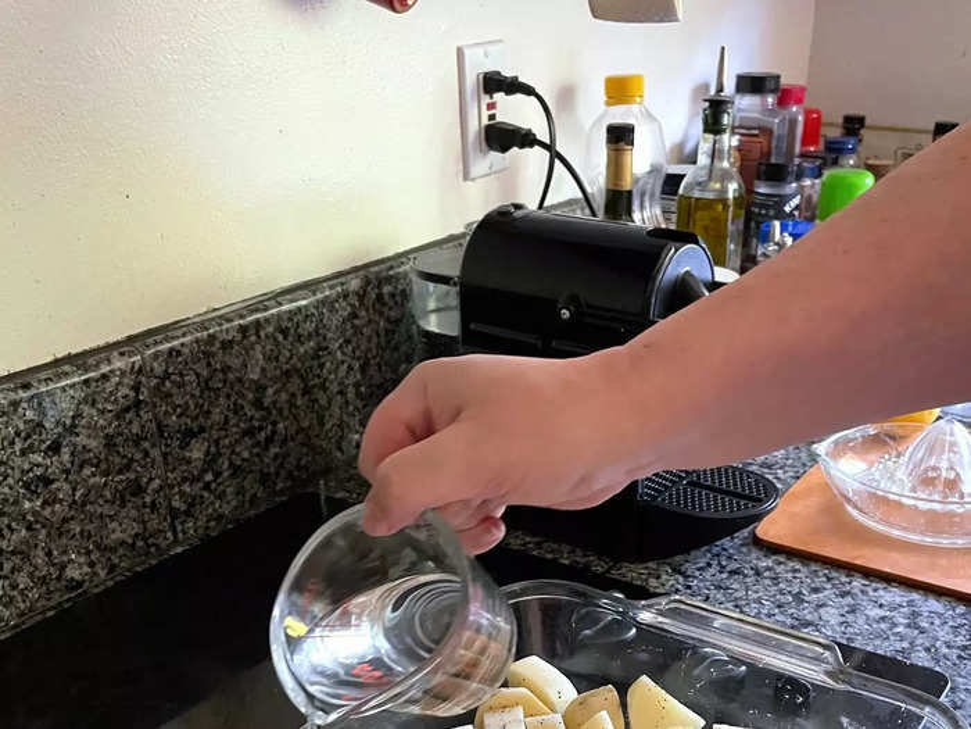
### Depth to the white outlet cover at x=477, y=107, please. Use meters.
Somewhere near 1.366 m.

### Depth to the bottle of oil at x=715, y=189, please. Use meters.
Somewhere near 1.540 m.

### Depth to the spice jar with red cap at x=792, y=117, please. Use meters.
Somewhere near 1.806 m.

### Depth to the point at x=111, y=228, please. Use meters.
Somewhere near 1.096 m.

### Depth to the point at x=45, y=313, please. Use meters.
Somewhere near 1.072 m.

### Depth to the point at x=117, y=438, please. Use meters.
Somewhere near 1.100 m.

